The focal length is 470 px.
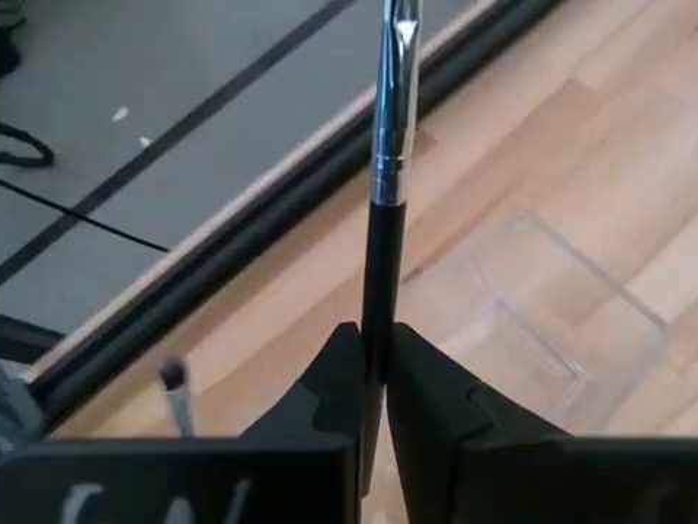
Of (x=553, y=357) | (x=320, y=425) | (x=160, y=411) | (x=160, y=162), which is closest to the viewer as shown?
(x=320, y=425)

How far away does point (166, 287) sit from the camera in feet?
0.777

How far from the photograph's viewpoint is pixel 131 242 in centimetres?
130.6

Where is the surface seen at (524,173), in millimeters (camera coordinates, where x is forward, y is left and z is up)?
(238, -87, 44)

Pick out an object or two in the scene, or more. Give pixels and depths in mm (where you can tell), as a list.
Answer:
- slim brush [387, 175]: 88 mm
- clear holder [548, 312]

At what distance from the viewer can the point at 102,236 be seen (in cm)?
133.1

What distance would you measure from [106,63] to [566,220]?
1774 millimetres

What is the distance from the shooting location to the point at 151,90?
1493mm

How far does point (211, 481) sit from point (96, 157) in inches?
64.52

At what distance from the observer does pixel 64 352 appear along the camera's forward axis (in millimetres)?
236

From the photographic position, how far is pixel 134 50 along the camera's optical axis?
5.181 ft

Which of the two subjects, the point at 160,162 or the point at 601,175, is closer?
the point at 601,175

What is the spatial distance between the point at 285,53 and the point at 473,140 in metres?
1.354

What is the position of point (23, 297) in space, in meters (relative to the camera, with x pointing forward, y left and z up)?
(1.308, 0.932, -0.102)

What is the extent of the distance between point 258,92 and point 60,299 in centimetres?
82.2

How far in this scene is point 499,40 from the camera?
0.264 meters

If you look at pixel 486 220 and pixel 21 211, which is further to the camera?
pixel 21 211

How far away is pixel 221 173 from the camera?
4.356ft
